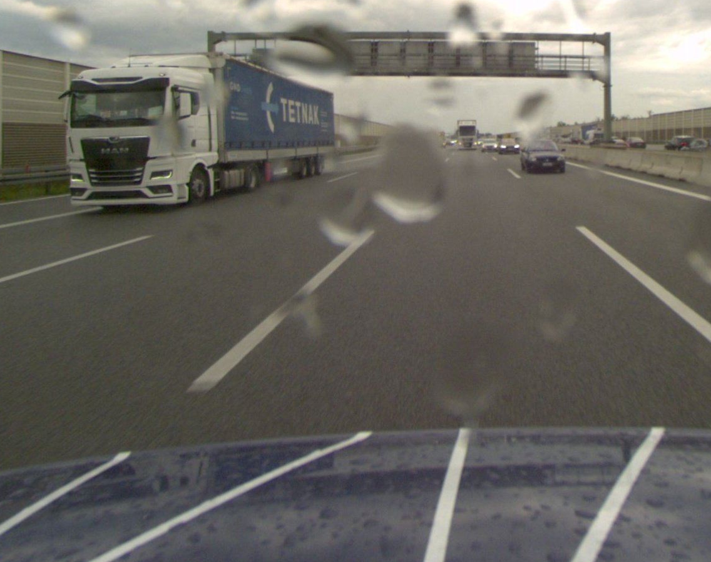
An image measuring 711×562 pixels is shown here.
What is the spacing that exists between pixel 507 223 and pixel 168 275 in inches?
237

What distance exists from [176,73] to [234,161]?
350 cm

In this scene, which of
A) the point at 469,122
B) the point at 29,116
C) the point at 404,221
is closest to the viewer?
the point at 404,221

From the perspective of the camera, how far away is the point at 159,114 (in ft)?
45.1

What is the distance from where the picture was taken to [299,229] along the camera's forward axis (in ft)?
36.6

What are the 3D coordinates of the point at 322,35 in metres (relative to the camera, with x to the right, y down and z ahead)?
(-2.23, -15.92, 36.14)

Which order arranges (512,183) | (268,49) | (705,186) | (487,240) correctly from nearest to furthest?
(487,240)
(705,186)
(512,183)
(268,49)

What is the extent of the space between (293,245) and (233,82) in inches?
354

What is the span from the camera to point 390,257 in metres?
8.25

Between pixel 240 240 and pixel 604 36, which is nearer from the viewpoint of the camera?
pixel 240 240

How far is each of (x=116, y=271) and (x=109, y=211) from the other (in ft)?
26.5

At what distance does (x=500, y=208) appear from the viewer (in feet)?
43.0

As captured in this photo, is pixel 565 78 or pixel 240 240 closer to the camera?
pixel 240 240

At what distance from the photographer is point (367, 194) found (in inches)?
682

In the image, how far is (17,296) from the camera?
24.8ft

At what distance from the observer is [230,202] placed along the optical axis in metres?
16.9

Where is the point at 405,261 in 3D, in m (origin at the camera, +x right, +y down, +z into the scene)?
(0.72, -0.27, 7.95)

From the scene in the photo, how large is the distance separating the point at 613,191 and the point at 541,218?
225 inches

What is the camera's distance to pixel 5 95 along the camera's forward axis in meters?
26.1

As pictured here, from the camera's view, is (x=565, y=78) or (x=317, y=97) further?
(x=565, y=78)

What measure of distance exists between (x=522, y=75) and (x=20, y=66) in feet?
86.7

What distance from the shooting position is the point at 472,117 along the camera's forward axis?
241ft

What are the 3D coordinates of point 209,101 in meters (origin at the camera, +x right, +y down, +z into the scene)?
(-3.78, -4.75, 15.48)
